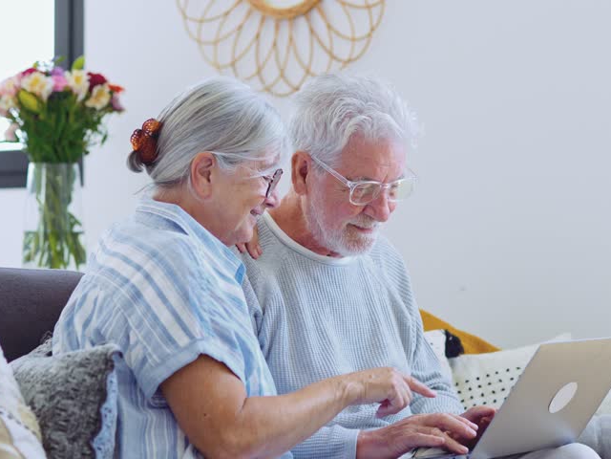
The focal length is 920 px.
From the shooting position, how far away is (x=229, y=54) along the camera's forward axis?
2.96 m

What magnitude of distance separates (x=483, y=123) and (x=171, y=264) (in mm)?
1514

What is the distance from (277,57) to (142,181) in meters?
0.65

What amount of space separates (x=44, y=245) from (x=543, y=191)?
140cm

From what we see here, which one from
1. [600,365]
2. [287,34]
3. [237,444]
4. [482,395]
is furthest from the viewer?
[287,34]

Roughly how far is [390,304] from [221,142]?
0.65 metres

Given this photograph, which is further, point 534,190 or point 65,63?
point 65,63

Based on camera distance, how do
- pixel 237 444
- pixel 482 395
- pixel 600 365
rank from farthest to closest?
1. pixel 482 395
2. pixel 600 365
3. pixel 237 444

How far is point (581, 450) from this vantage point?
1.59m

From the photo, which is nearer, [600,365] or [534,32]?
[600,365]

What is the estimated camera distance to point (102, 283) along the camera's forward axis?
130cm

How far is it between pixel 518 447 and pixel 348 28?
61.4 inches

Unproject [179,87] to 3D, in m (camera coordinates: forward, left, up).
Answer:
(3.06, 0.42, 0.47)

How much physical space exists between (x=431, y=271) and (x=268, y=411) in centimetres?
148

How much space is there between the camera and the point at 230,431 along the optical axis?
1201mm

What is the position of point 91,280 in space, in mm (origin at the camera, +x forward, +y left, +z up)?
(1336, 313, -75)

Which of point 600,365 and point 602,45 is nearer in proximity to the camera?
point 600,365

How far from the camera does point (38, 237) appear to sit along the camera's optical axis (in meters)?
2.60

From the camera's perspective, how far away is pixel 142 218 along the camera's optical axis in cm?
139

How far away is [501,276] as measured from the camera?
256 cm

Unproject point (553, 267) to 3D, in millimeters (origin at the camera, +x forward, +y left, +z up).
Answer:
(2496, -675, -103)

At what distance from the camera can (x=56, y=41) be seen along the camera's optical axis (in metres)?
3.30

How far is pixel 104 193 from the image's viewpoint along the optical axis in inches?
126
